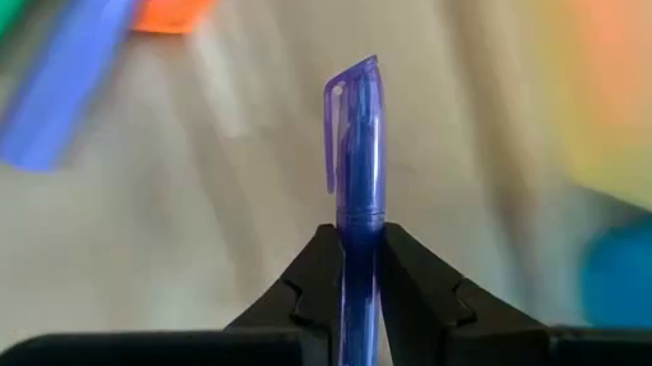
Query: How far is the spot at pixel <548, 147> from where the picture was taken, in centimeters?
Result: Maybe 15.8cm.
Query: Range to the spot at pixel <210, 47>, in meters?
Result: Depth: 0.134m.
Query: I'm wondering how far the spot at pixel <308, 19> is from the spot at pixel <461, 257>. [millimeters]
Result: ~103mm
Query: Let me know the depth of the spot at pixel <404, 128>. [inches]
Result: 5.9in.
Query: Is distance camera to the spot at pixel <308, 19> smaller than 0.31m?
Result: Yes.
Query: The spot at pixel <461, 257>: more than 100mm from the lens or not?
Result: Yes.
